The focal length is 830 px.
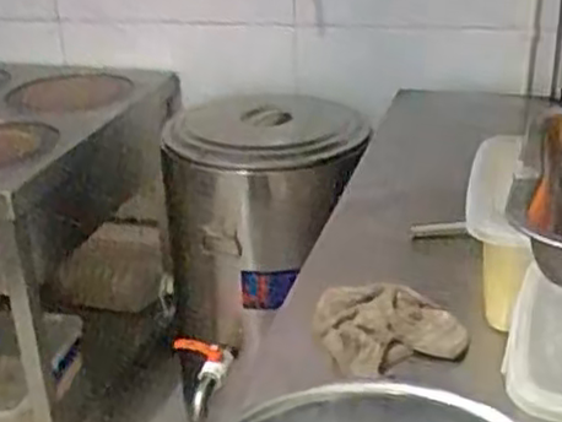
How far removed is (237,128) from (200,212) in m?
0.19

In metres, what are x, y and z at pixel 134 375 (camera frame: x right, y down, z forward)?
(-0.353, 0.398, 1.999)

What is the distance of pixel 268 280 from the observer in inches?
65.38

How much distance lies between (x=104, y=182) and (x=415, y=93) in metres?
0.74

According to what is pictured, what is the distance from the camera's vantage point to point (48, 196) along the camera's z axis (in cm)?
190.3

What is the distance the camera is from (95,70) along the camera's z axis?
2198 mm

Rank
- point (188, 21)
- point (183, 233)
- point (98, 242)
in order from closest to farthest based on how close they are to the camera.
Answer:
point (183, 233)
point (188, 21)
point (98, 242)

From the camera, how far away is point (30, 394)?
173.1cm

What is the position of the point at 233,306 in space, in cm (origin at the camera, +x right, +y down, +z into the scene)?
(-10.0, 20.2, 176.4)

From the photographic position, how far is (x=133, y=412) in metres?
1.96

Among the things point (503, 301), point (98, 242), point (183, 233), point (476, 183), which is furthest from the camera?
point (98, 242)

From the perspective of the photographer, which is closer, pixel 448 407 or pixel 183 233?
pixel 448 407

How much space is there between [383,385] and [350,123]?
100.1cm

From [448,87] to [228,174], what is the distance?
1.830 ft

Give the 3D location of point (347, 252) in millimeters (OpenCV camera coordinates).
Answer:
(123, 76, 1529)

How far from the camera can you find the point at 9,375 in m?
1.74

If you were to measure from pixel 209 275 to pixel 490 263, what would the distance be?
35.91 inches

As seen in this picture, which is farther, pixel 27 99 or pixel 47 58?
pixel 47 58

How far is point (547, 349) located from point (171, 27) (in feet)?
5.34

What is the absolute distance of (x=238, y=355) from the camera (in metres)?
1.80

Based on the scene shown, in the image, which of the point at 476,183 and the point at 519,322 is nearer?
the point at 519,322

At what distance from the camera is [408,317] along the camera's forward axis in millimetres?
964

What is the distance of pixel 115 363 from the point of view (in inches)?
78.67
